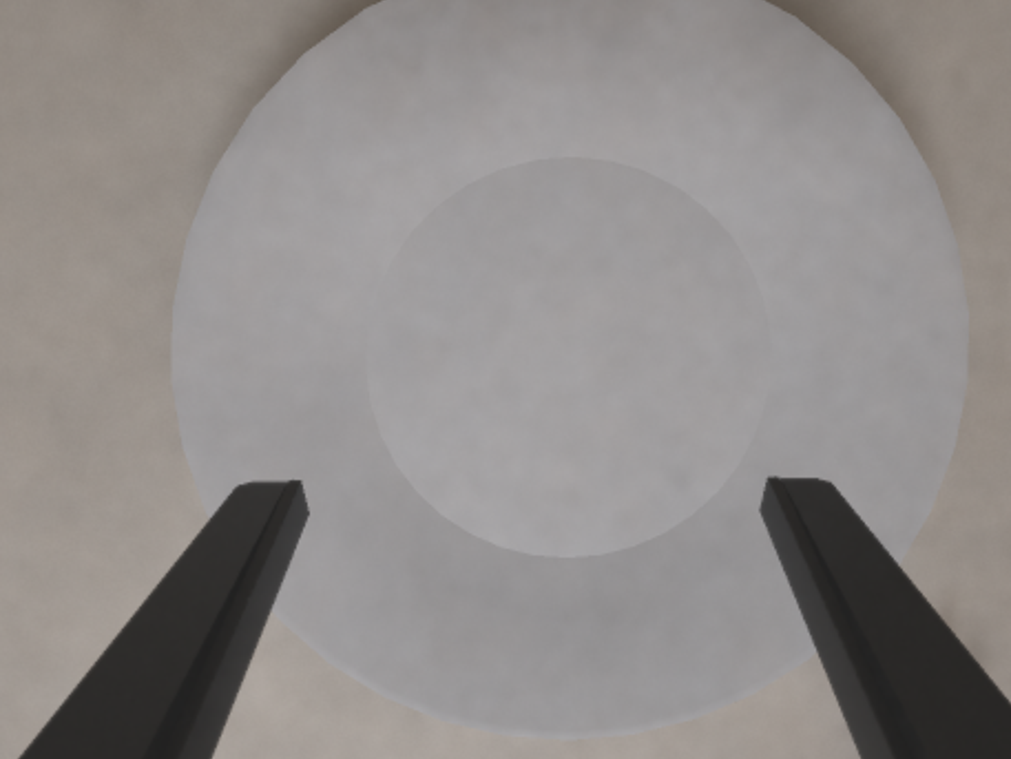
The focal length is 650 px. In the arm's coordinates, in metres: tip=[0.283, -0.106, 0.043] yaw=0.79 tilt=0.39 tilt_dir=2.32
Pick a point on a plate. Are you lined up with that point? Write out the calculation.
Plate: pixel (567, 337)
Going straight down, the gripper lands at: (528, 364)
Gap right in the picture: about 0.011 m
Gap up in the picture: about 0.008 m
Picture right, in the arm's axes = (cos(yaw), sin(yaw)) = (cos(0.79), sin(0.79)) = (0.704, 0.710)
Picture up, in the arm's axes = (-sin(yaw), cos(yaw)) = (-0.710, 0.704)
Move = gap right * picture right + gap up * picture up = 0.011 * (0.704, 0.710) + 0.008 * (-0.710, 0.704) = (0.002, 0.013) m
New position = tip + move = (0.283, -0.106) + (0.002, 0.013) = (0.285, -0.093) m
Distance to move = sqrt(0.002^2 + 0.013^2) = 0.013 m
Lined up (within 0.02 m)? 0.013 < 0.02, so yes
